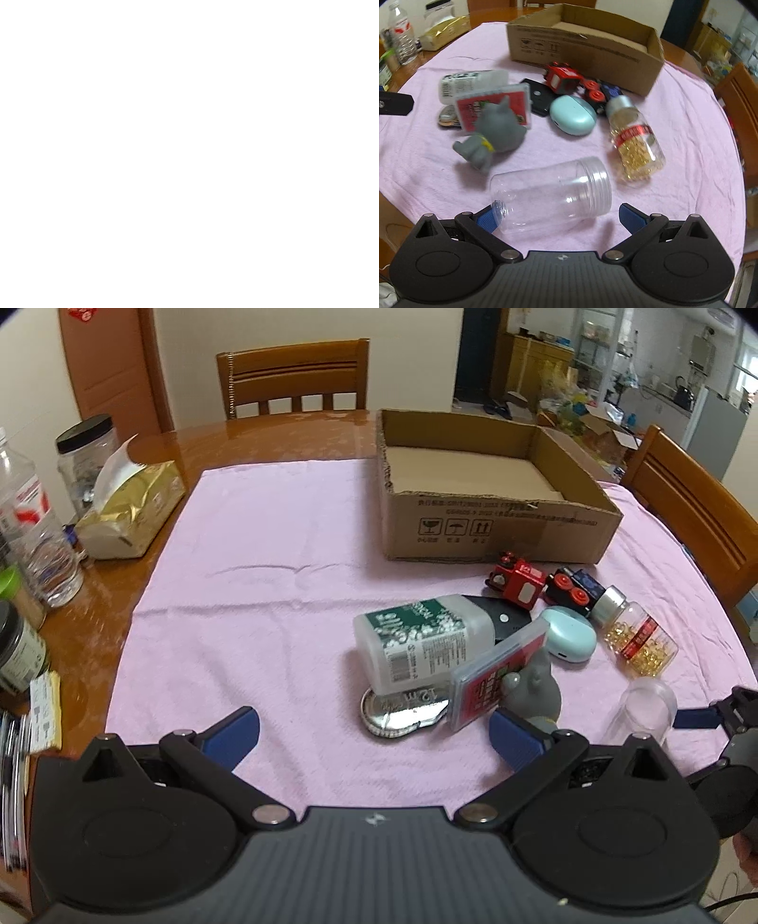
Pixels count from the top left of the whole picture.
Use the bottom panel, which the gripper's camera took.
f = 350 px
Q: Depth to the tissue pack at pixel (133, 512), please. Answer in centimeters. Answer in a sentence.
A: It's roughly 31.0 centimetres from the lens.
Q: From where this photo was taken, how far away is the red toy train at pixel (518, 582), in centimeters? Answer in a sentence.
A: The depth is 28.2 centimetres.
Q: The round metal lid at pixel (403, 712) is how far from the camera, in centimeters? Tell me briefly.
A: Roughly 23.2 centimetres from the viewpoint.
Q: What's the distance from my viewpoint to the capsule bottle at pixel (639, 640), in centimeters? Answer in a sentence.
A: It's roughly 24.7 centimetres from the lens.
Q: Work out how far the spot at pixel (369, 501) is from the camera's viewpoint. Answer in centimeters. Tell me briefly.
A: About 39.6 centimetres.
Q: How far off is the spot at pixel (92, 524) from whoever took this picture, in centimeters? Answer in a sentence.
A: The camera is 29.1 centimetres from the spot at pixel (92, 524).
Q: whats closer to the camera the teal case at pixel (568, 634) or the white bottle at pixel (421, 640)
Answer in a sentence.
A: Pretty sure it's the white bottle.
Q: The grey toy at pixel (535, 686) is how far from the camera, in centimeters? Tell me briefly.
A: 20.3 centimetres.
